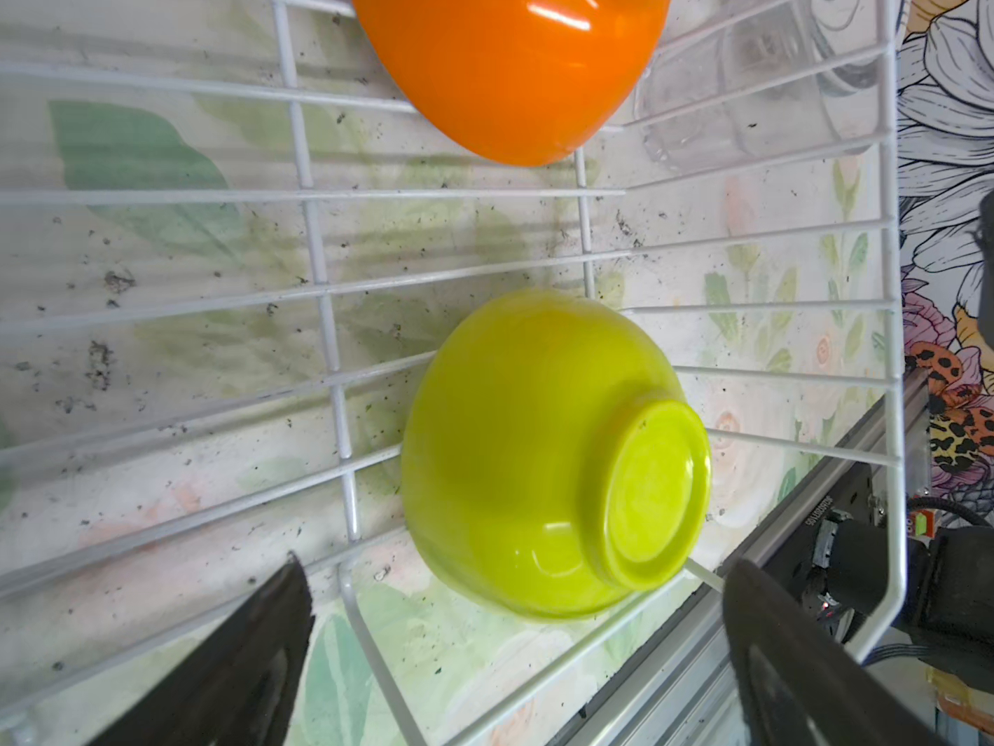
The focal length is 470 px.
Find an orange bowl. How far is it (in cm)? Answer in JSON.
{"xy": [504, 42], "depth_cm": 12.8}
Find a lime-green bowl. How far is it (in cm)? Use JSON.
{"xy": [541, 457], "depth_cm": 12.9}
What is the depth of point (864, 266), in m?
0.444
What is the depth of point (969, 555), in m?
0.303
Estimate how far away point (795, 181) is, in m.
0.358
